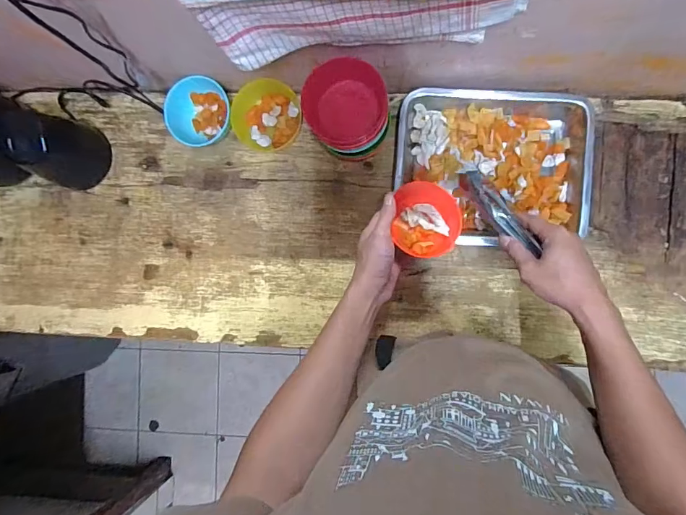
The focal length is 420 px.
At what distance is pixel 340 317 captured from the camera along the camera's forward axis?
0.516m

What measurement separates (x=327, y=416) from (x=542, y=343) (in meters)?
0.406

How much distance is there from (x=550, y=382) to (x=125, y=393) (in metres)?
1.603

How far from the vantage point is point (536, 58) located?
1.876 feet

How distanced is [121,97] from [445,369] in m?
0.745

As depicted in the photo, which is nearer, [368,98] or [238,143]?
[368,98]

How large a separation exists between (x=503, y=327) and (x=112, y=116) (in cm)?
78.8

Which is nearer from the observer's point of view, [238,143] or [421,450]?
[421,450]

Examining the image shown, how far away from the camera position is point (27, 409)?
142.0cm

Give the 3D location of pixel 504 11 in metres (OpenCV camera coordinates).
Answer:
(0.181, -0.272, 0.450)

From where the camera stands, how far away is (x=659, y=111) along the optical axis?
632 mm

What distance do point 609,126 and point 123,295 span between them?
2.913 ft

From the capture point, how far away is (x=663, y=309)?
2.086 feet

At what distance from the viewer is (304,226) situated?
2.402ft

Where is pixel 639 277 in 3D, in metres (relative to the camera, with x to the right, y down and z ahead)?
(0.483, 0.033, 0.642)

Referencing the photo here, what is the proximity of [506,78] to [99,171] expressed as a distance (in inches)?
29.79

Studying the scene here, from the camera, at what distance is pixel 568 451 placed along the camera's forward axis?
1.059 ft

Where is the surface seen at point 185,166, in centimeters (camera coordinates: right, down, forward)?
(-28.1, -16.4, 77.3)

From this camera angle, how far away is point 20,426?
1401 millimetres

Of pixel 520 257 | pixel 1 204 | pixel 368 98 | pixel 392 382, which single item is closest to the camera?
pixel 392 382

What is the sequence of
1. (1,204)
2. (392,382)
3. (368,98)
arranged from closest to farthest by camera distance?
(392,382) → (368,98) → (1,204)

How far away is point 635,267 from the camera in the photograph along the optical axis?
0.643m
